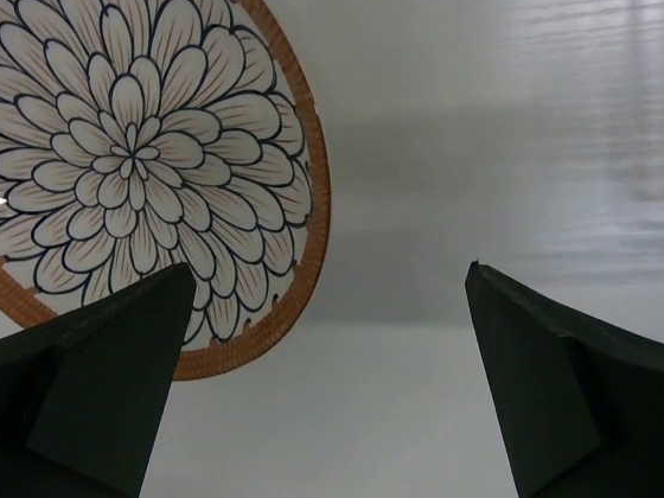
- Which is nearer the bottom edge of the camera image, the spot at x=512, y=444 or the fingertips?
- the spot at x=512, y=444
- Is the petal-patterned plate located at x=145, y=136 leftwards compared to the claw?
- yes
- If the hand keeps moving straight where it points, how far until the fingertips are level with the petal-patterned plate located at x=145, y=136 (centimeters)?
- 7.5 centimeters
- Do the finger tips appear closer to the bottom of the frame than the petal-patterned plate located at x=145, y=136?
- yes
